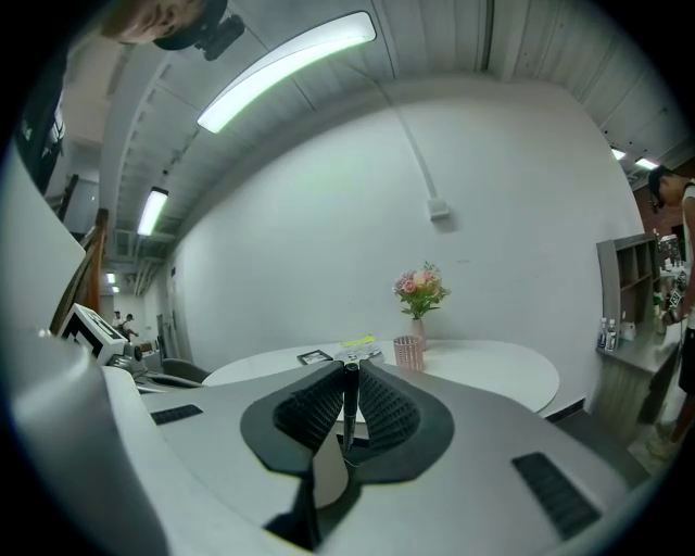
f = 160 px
<question>how far away is the spot at (x=412, y=364) from the camera in this shot
Report lengths in centimetres. Format: JSON</question>
<answer>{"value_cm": 43.8}</answer>
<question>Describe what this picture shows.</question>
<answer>A fisheye view past a gripper's dark jaws shows a white table against a white wall with flowers and a pink cup on it, and people at the edges of the room.</answer>
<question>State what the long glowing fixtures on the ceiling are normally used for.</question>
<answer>They are used to light up the room.</answer>
<question>Depth reading at the point at (x=350, y=401)? Report lengths in centimetres. Format: JSON</question>
<answer>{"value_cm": 10.6}</answer>
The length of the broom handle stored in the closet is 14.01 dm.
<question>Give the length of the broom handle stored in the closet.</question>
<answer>14.01 dm</answer>
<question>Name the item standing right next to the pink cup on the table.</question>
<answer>A vase of flowers</answer>
<question>What's the depth to the spot at (x=420, y=168)? Report lengths in centimetres. Format: JSON</question>
<answer>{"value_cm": 77.2}</answer>
<question>Between the spot at (x=420, y=168) and the point at (x=350, y=401), how far is it? Report lengths in centimetres. Format: JSON</question>
<answer>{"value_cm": 104.0}</answer>
